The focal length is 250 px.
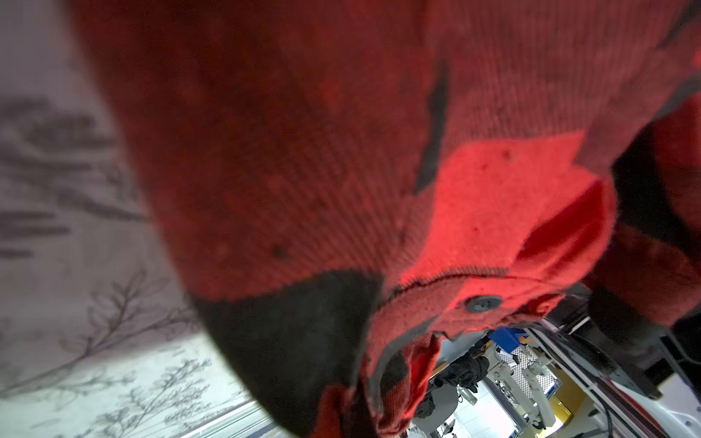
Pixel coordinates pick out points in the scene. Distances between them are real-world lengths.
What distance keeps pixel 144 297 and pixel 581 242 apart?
5.46 inches

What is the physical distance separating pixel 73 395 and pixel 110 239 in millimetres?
56

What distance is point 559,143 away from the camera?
0.057 m

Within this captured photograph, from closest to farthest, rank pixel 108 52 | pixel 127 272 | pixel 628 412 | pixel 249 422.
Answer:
1. pixel 108 52
2. pixel 127 272
3. pixel 249 422
4. pixel 628 412

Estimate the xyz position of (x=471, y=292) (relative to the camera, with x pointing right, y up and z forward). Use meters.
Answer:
(0.053, -0.024, 0.099)

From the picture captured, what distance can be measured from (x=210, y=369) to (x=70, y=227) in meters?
0.075

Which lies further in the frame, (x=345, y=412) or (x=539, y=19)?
(x=345, y=412)

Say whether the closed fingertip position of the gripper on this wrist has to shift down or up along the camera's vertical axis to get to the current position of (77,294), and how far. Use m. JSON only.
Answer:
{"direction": "up", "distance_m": 0.038}

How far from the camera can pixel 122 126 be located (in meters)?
0.038

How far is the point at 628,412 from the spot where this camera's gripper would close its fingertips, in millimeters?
771

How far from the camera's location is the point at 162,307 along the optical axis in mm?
65

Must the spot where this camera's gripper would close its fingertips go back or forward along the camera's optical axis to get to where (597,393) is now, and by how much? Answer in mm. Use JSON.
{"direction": "forward", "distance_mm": 437}

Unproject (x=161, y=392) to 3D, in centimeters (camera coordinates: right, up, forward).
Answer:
(-6.6, -5.6, 9.0)

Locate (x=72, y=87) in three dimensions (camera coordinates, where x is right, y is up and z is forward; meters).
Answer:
(-0.036, 0.018, 0.033)

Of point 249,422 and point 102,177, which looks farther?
point 249,422

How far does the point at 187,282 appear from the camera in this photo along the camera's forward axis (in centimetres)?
6.4

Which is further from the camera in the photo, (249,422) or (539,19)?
(249,422)

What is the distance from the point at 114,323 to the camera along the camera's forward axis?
60mm

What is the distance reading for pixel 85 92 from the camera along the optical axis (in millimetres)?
34

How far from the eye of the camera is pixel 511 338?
0.640 meters

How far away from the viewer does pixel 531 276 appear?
9.9cm

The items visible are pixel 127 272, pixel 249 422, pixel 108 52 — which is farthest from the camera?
pixel 249 422

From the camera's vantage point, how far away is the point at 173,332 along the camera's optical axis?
73 millimetres

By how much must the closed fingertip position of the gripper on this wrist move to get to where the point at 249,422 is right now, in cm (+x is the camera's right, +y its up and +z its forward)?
(-6.0, -6.9, 6.7)

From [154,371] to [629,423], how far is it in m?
0.827

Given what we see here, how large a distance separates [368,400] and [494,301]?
2.83 inches
